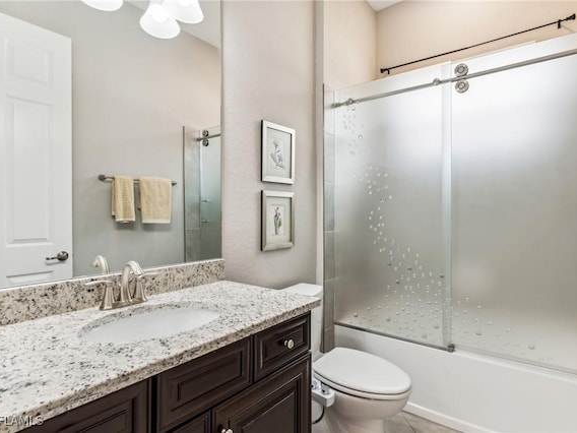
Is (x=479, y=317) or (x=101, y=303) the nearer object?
(x=101, y=303)

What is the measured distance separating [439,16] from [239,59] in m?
1.96

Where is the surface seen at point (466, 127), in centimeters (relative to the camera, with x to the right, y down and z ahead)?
(103, -51, 180)

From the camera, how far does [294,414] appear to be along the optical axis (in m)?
1.05

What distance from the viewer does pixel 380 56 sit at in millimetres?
2838

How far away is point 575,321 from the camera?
1.51 m

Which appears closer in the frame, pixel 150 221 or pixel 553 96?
pixel 150 221

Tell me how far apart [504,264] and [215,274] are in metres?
1.52

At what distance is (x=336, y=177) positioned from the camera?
221cm

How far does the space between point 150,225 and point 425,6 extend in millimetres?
2782

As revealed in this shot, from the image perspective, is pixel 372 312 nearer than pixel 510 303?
No

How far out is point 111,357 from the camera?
0.67m

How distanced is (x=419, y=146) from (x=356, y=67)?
1.00 meters

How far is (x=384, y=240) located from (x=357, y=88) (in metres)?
1.03

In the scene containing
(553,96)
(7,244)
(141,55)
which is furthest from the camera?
(553,96)

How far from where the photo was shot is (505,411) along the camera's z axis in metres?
1.60

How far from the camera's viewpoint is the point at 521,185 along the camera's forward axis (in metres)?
1.65

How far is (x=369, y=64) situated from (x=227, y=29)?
5.40 feet

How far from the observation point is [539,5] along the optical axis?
2151mm

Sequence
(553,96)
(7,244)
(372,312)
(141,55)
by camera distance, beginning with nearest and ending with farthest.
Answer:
(7,244) → (141,55) → (553,96) → (372,312)

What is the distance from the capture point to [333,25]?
2218 millimetres

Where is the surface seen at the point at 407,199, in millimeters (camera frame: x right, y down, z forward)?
(739, -103, 1942)

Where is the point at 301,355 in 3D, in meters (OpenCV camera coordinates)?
(0.04, 0.48, 1.09)
